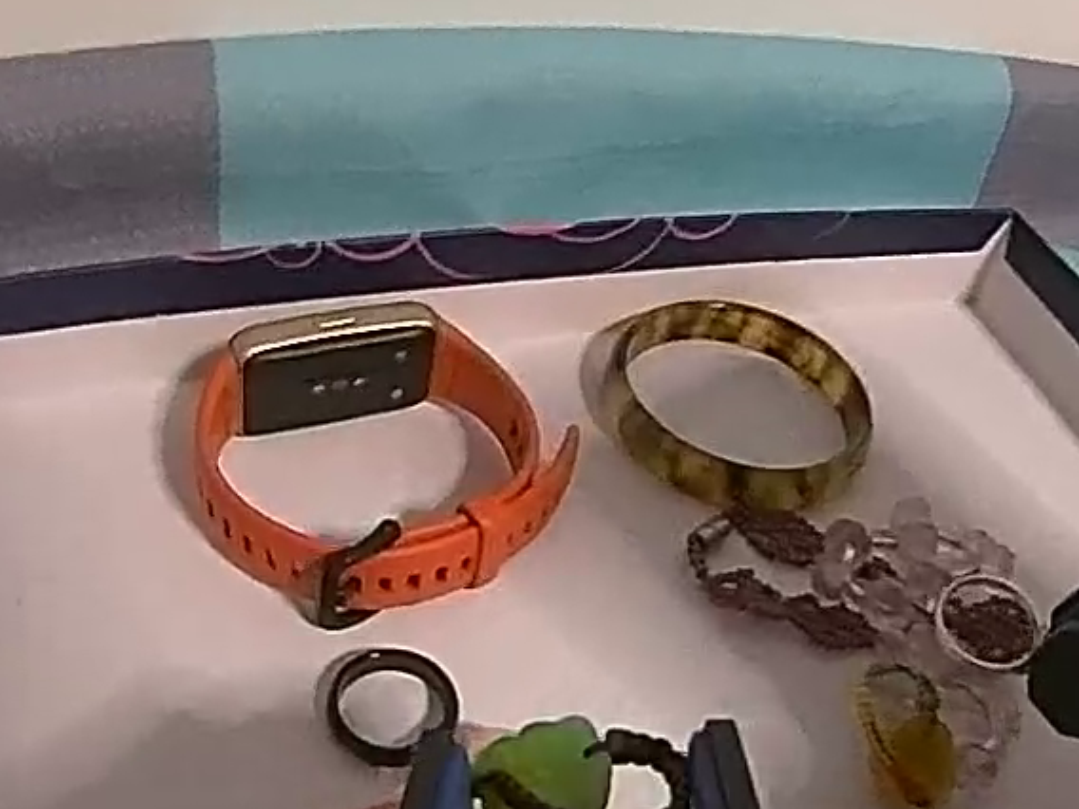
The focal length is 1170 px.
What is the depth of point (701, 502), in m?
0.241
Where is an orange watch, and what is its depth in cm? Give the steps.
Location: (335, 365)
Endpoints: (228, 344), (497, 573)
Span in the image = sqrt((497 - 228)^2 + (573 - 344)^2) = 353 px
True span ≈ 6.8 cm
Distance from the camera = focal length * true span / span in the image = 1170 * 6.8 / 353 = 22.5 cm
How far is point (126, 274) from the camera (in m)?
0.222
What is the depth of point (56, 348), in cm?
22.2
